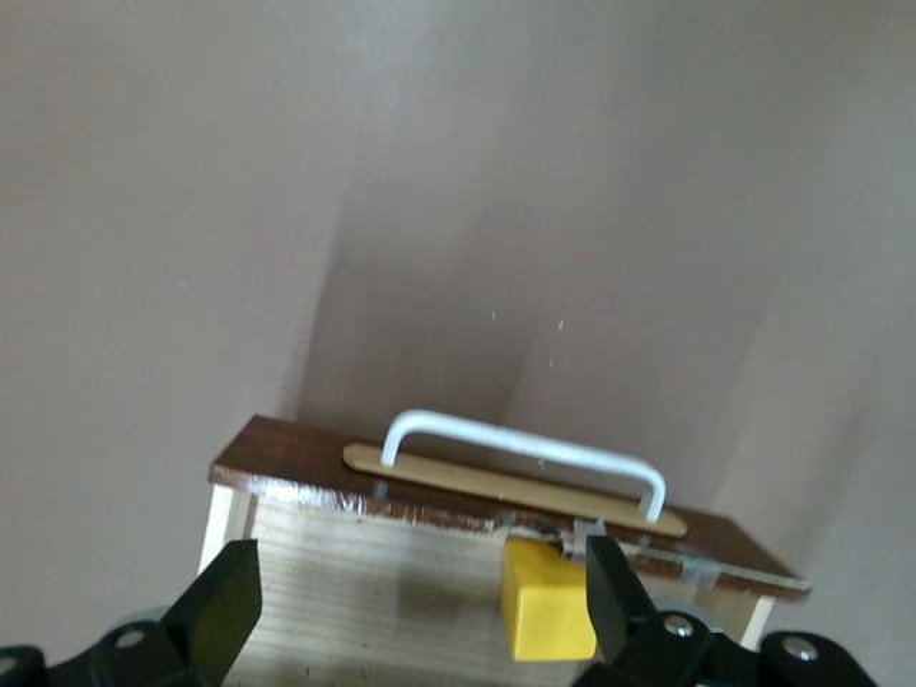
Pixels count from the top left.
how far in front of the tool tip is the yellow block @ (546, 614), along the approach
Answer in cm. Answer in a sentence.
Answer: The fingertips would draw even with the yellow block @ (546, 614) after a forward move of 13.3 centimeters.
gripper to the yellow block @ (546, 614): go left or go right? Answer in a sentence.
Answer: The side of the gripper that the yellow block @ (546, 614) is on is the right.
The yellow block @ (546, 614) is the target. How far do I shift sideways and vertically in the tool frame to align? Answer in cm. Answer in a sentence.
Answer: Move the gripper 5.9 centimeters to the right and 10.7 centimeters down.
